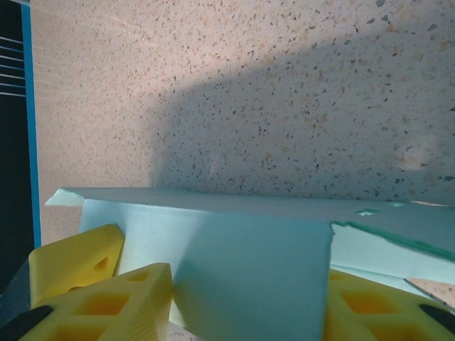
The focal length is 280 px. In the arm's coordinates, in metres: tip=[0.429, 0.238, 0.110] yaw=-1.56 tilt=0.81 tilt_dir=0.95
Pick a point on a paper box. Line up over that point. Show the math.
Paper box: at (249, 257)
Spot straight below the gripper: (232, 276)
Offset right in the picture ≈ 0.012 m
Offset up in the picture ≈ 0.011 m
Picture right, in the arm's axes = (cos(yaw), sin(yaw)) = (cos(-1.56), sin(-1.56)) = (0.011, -1.000)
Picture up, in the arm's axes = (-sin(yaw), cos(yaw)) = (1.000, 0.011)
Move = offset right × picture right + offset up × picture up = 0.012 × (0.011, -1.000) + 0.011 × (1.000, 0.011) = (0.011, -0.012) m
Target = tip + move = (0.429, 0.238) + (0.011, -0.012) = (0.440, 0.226) m
Distance to move = √(0.011² + (-0.012)²) = 0.016 m
Lined up before the move (within 0.02 m)? 0.016 < 0.02, so yes
